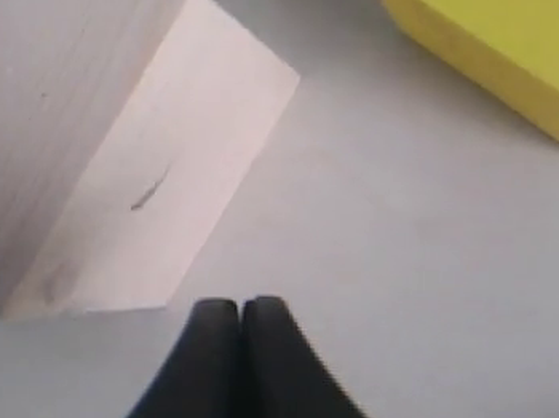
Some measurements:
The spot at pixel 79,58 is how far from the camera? 0.167 meters
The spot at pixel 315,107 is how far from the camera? 0.230 meters
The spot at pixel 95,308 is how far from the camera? 0.199 meters
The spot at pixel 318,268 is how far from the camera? 0.226 meters
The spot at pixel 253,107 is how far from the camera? 0.217 meters
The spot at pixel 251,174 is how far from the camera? 0.235 meters
